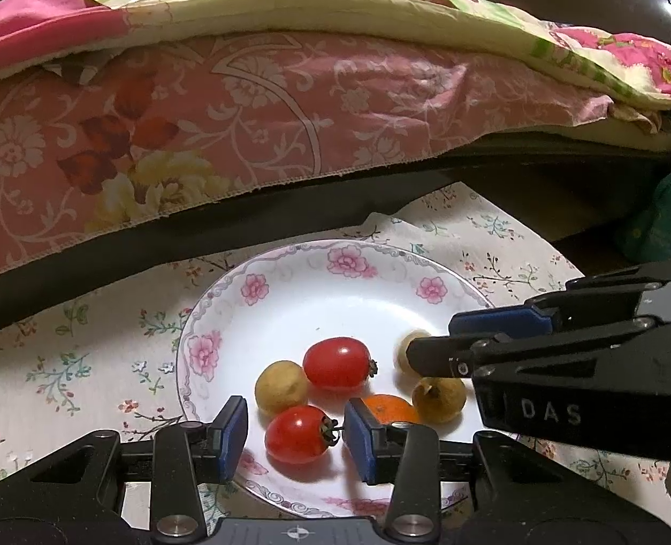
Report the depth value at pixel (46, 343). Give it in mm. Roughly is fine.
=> Around 212 mm.
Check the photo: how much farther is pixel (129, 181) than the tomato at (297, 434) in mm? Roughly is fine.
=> Around 65 mm.
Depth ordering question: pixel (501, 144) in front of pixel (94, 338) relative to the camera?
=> No.
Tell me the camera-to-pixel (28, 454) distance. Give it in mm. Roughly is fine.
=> Around 151 mm.
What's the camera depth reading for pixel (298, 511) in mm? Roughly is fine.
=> Around 130 mm.
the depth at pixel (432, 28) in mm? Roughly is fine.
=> Around 311 mm.
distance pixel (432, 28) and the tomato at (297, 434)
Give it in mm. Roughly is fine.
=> Around 349 mm.
